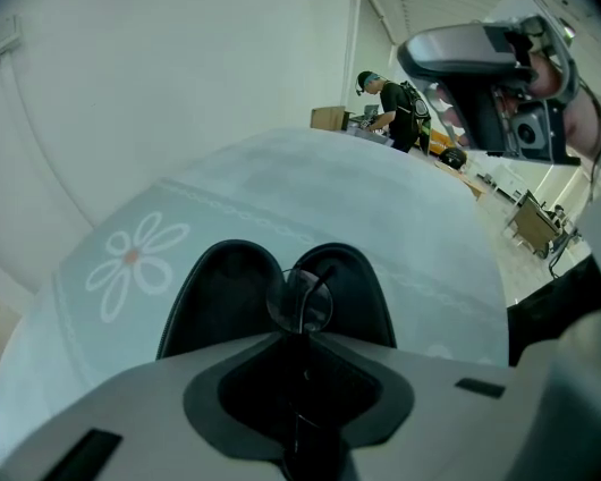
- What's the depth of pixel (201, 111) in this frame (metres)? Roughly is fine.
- It's about 0.46 metres away.
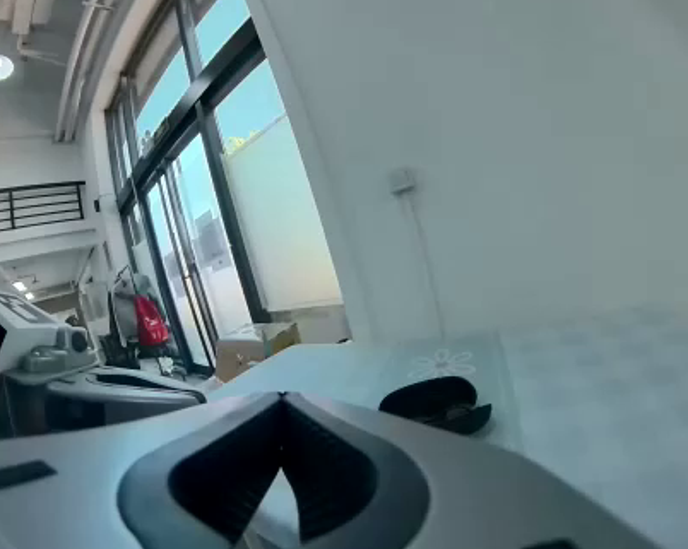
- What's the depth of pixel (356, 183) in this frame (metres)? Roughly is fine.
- It's about 1.00 metres away.
